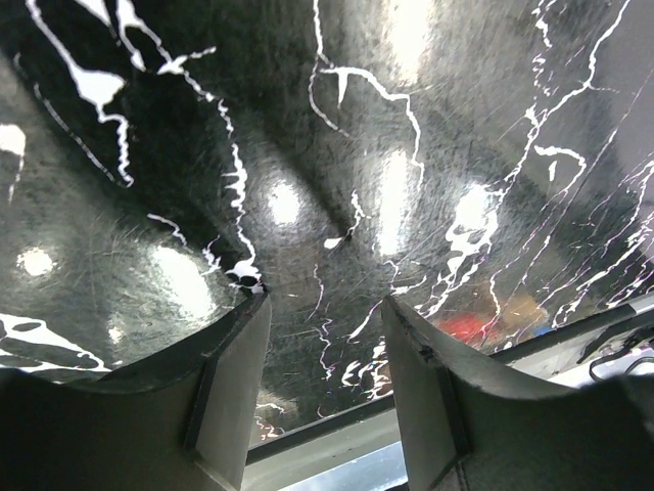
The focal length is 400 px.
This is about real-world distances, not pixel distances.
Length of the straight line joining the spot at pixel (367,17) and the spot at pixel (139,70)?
1.9 inches.
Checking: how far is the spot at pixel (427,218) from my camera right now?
5.8 inches.
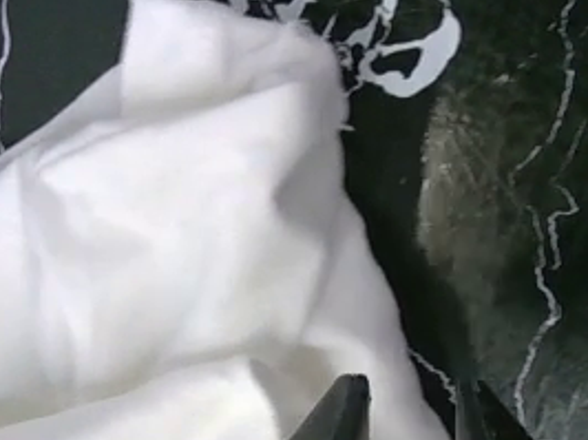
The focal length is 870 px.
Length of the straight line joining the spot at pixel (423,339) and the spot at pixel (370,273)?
0.7 inches.
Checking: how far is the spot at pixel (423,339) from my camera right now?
7.2 inches.
